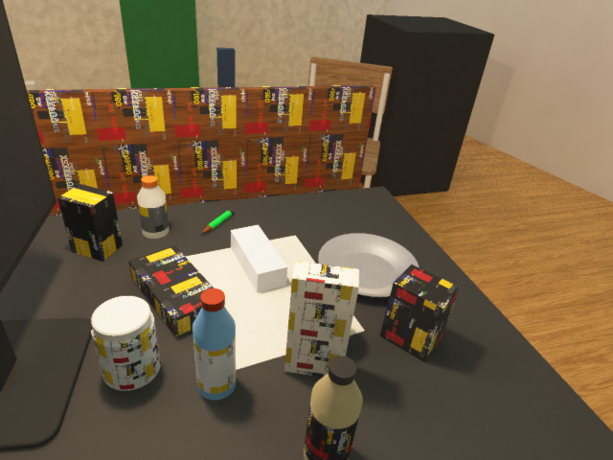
[request] Which is the far one, the bottle at (152,209) or pixel (415,165)? Return JSON.
[reply] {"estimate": "pixel (415,165)"}
[request] Distance of the plate at (370,260) from the lens, in centimetres? Return JSON.
[reply] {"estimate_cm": 94.0}
[request] Tell me which of the block at (259,259) and pixel (295,267) is more distant from the lens. Return JSON.
[reply] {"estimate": "block at (259,259)"}
[request] Estimate depth: pixel (171,262). I need it in centimetres. Return JSON.
[reply] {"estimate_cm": 82.0}
[request] Which is closest to the camera between pixel (412,277) and pixel (377,270)? Return JSON.
[reply] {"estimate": "pixel (412,277)"}
[request] Answer this for the image: pixel (233,245) closer to the camera than pixel (284,333)? Return JSON.
[reply] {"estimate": false}
